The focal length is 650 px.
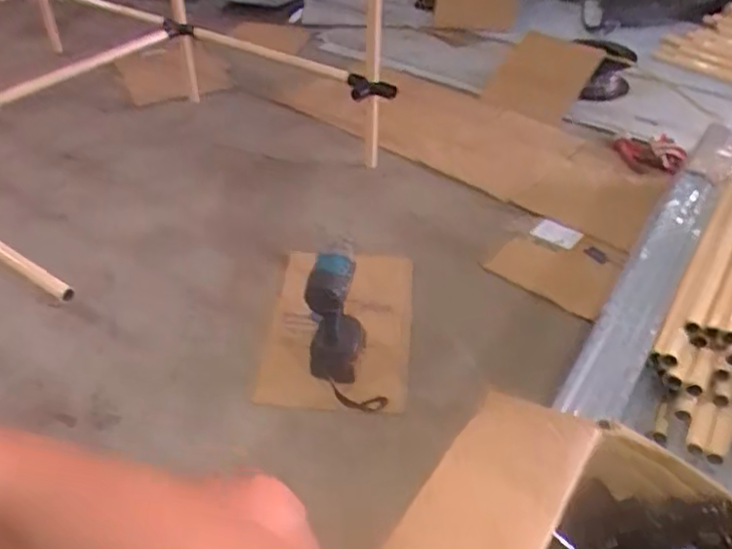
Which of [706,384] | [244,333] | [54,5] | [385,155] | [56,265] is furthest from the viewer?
[54,5]

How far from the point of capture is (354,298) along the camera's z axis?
4.098 feet

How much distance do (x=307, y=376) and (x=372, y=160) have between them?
2.264 feet

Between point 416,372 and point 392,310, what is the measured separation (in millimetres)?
148

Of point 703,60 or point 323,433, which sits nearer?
point 323,433

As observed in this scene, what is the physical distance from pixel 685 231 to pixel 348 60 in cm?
120.3

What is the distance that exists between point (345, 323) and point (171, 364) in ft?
1.09

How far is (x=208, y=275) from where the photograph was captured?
4.201 feet

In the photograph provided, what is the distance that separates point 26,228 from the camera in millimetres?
1434

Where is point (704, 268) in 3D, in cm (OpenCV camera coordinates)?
(57.5, -1.1, 110.6)

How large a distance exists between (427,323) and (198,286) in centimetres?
47.9

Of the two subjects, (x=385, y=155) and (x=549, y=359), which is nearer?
(x=549, y=359)

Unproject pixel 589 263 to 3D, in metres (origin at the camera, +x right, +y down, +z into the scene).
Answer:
(0.443, -0.022, 1.287)

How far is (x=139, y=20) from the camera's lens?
184.3 cm

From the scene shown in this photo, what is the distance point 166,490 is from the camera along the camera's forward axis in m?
0.26

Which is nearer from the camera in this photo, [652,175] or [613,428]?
[613,428]

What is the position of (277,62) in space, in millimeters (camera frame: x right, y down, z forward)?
(-226, -543, 1665)

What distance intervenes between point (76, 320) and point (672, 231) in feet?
3.76

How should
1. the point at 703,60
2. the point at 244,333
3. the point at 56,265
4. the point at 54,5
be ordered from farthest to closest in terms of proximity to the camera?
the point at 703,60 → the point at 54,5 → the point at 56,265 → the point at 244,333

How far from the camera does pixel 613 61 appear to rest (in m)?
1.94

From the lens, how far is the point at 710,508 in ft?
2.36

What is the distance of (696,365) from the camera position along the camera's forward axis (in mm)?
970

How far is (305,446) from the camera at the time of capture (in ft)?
3.47
